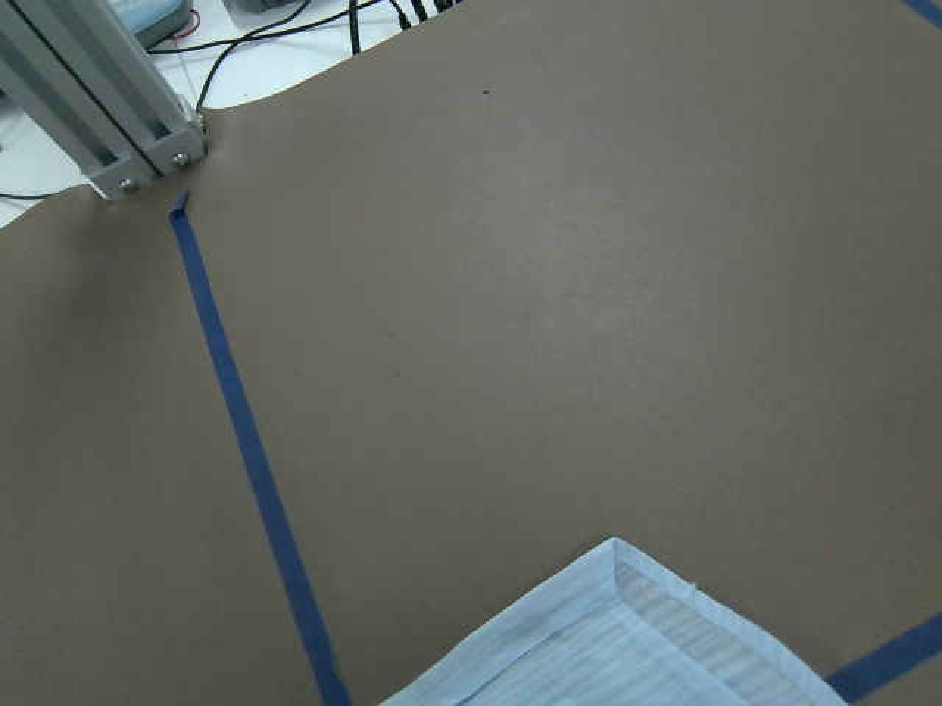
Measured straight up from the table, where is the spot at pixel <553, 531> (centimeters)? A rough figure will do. 0 centimeters
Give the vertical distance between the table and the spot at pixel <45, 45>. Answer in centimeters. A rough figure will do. 10 centimeters
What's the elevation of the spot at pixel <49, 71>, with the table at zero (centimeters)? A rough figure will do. 9 centimeters
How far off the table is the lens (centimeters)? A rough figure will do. 27 centimeters
